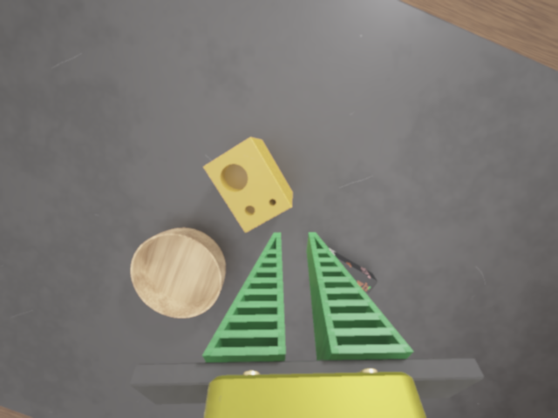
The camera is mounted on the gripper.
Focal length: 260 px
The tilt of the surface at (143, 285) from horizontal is 86 degrees.
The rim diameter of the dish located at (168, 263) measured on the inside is 91 mm.
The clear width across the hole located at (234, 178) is 21 mm.
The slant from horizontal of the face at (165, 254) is 0 degrees.
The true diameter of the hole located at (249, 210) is 8 mm.
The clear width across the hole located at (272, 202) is 6 mm.
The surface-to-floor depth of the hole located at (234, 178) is 13 mm.
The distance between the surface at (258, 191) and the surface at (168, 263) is 157 mm.
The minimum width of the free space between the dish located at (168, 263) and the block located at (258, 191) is 55 mm.
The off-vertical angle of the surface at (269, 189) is 90 degrees.
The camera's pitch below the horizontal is 76 degrees.
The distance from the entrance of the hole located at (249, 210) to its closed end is 7 mm.
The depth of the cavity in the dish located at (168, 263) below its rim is 23 mm.
